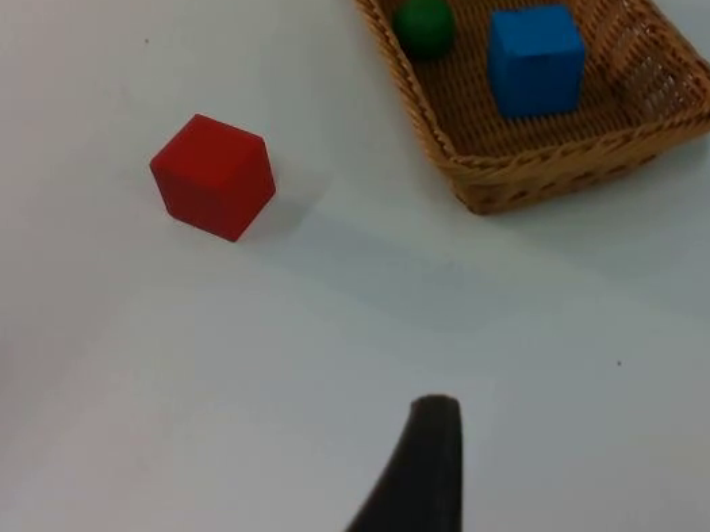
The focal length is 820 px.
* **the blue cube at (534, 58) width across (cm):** 6.5
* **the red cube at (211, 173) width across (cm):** 7.3
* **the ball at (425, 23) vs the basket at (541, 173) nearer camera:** basket
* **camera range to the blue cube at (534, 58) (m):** 0.510
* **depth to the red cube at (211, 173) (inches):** 18.5
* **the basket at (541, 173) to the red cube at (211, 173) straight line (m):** 0.187
